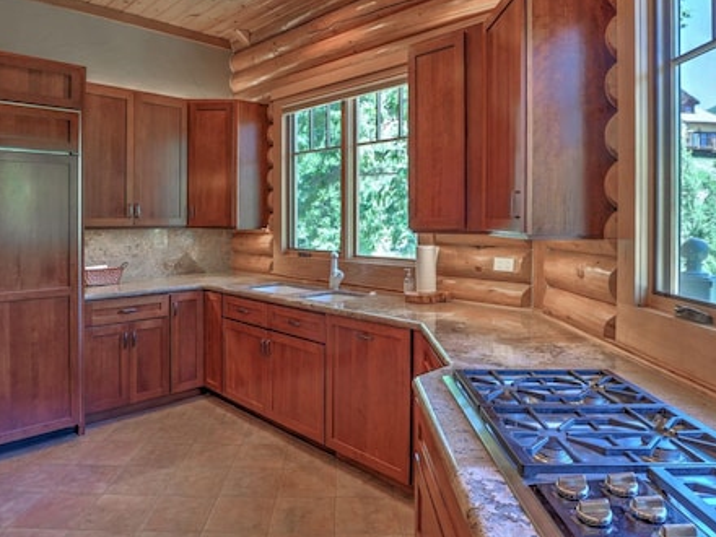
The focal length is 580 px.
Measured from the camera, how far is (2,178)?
3.15 metres

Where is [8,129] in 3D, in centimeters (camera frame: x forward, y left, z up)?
(318, 195, 77)

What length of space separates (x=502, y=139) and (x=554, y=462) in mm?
1724

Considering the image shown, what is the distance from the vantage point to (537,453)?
1102 mm

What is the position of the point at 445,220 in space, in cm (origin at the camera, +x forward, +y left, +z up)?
(294, -43, 23)

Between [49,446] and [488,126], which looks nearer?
[488,126]

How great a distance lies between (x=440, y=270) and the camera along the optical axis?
11.8ft

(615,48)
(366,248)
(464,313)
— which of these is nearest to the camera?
(615,48)

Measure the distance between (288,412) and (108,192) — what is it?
6.81 ft

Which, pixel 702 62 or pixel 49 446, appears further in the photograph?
pixel 49 446

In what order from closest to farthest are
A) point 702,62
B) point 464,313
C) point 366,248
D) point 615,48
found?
point 702,62 → point 615,48 → point 464,313 → point 366,248

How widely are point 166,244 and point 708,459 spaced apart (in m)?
4.45

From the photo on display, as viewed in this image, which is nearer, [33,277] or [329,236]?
[33,277]

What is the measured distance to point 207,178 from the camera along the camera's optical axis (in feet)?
15.3

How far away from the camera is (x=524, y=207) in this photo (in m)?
2.30

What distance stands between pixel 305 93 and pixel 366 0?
2.77 feet

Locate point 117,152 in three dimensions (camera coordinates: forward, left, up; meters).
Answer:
(4.19, 1.75, 0.84)

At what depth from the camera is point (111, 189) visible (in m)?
4.16

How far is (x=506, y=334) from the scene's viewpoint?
247 centimetres

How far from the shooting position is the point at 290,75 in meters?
4.59

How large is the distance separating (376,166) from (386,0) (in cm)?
102

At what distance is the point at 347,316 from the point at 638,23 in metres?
1.82

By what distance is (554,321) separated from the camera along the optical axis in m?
2.79
